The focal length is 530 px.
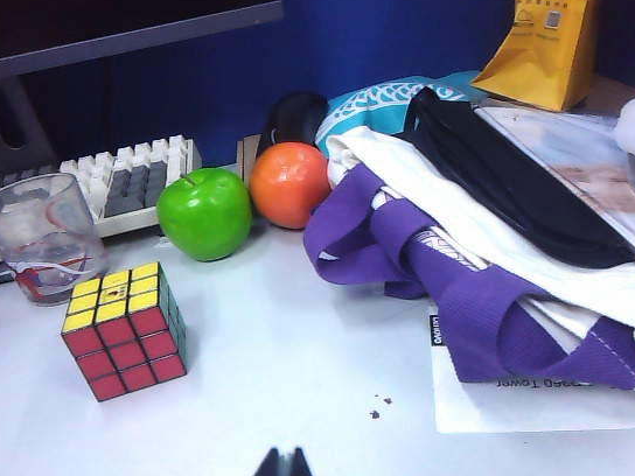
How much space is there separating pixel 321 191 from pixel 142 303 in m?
0.192

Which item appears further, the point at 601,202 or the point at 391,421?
the point at 601,202

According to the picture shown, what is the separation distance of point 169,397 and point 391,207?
0.182m

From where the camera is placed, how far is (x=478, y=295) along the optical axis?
25.2 cm

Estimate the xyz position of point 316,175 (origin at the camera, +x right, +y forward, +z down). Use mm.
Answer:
(0, 457, -54)

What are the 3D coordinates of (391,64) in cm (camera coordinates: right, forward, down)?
(9.1, 65.3, -21.2)

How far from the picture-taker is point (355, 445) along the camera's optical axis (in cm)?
27.4

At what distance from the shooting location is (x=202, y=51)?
61.1 cm

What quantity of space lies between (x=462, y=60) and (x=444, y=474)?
0.546 metres

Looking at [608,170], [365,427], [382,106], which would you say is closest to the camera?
[365,427]

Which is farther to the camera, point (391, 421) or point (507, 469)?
point (391, 421)

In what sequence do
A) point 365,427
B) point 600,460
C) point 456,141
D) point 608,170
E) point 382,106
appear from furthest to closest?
1. point 382,106
2. point 456,141
3. point 608,170
4. point 365,427
5. point 600,460

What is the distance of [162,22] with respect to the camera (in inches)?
18.85

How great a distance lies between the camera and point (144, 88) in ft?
2.033

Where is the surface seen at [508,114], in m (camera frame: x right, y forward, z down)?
(0.162, 0.449, -0.104)

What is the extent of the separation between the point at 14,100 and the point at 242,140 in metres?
0.244

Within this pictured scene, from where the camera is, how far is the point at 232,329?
381 mm

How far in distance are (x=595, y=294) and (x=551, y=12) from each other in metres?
0.333

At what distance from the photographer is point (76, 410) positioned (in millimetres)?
338

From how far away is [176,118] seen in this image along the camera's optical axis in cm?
64.3

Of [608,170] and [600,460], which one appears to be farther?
[608,170]

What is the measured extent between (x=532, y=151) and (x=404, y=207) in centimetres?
12.9

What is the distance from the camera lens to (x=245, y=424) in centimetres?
30.1
